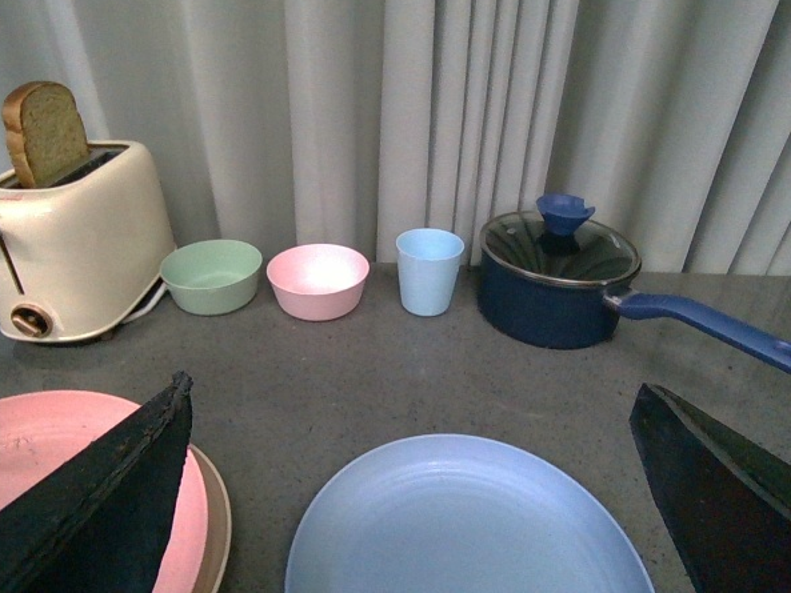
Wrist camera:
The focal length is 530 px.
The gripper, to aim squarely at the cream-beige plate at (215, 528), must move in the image down.
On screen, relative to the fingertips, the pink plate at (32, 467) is lower.
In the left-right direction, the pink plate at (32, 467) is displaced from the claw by 10.2 inches left.
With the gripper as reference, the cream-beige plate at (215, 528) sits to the left.
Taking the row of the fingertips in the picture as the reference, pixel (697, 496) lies below it.
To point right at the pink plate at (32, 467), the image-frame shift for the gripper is down.
